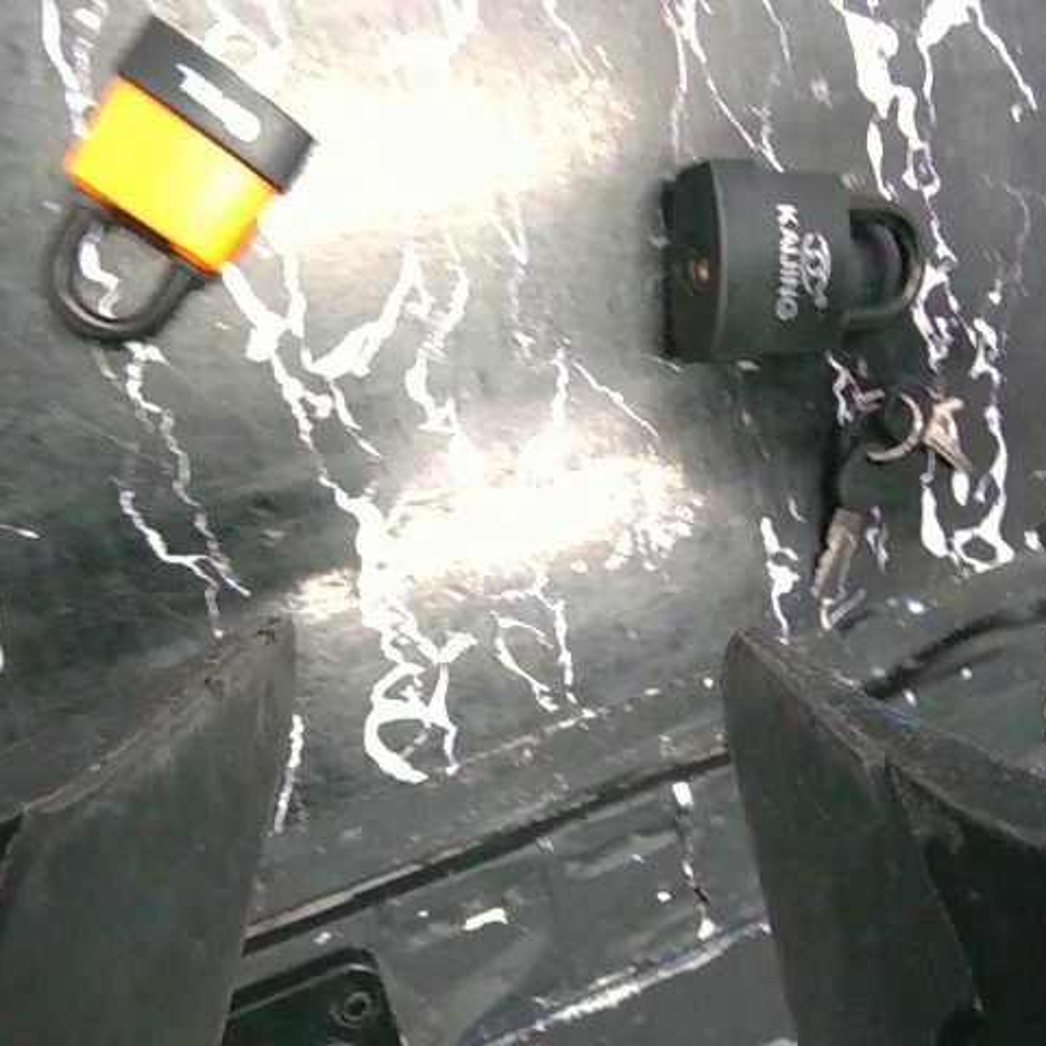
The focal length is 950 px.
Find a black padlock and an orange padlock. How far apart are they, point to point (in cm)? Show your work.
Black padlock: at (779, 262), depth ≈ 26.9 cm
Orange padlock: at (166, 164), depth ≈ 21.9 cm
Difference across the image ≈ 15.7 cm
Depth difference = 26.9 - 21.9 = 5.0 cm
Distance = sqrt(difference across the image^2 + depth difference^2) = sqrt(15.7^2 + 5.0^2) = 16.5 cm
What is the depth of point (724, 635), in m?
0.316
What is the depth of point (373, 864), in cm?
29.4
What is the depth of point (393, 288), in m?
0.263
